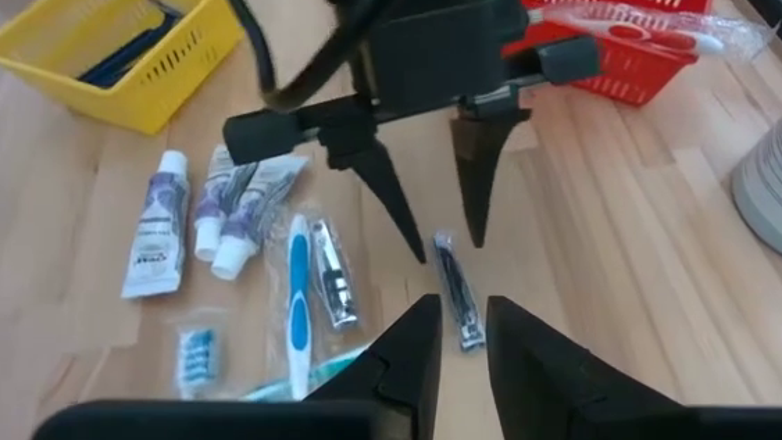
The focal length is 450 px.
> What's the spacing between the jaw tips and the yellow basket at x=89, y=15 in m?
0.414
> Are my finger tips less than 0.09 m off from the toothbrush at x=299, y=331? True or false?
False
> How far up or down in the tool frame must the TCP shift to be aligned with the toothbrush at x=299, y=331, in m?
0.081 down
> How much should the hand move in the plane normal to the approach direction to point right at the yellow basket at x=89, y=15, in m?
0.278 to the left, 0.094 up
